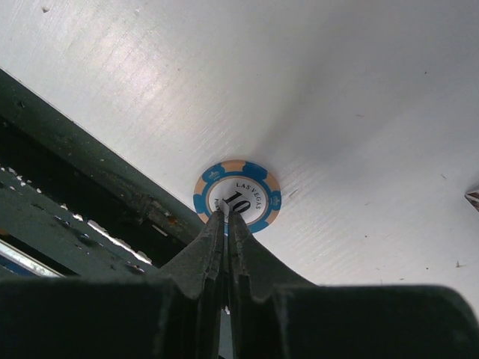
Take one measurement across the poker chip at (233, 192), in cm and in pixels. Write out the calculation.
Real size ≈ 3.9 cm
Edges: (196, 184), (281, 204)
Size in the image = sqrt((281 - 196)^2 + (204 - 184)^2) = 87 px
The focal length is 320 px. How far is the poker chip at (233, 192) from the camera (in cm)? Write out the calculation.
Depth = focal length * real size / size in the image = 320 * 3.9 / 87 = 14.3 cm
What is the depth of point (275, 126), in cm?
13.0
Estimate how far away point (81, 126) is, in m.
0.136
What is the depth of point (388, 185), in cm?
14.0
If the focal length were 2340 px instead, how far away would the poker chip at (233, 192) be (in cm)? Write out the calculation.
Depth = focal length * real size / size in the image = 2340 * 3.9 / 87 = 104.9 cm
